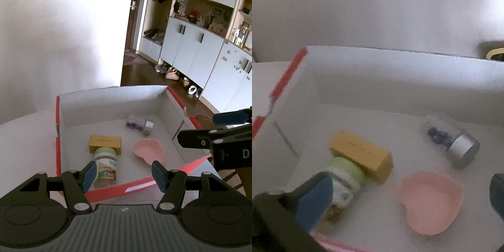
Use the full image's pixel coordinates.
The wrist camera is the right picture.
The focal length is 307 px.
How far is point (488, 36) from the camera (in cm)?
120.8
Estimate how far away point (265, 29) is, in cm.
120.0
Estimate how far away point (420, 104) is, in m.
0.393
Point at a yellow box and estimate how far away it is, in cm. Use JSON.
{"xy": [362, 155], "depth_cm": 33.7}
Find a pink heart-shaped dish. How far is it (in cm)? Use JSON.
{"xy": [429, 202], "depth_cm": 30.8}
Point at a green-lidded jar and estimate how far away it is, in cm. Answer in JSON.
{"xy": [346, 179], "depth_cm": 30.7}
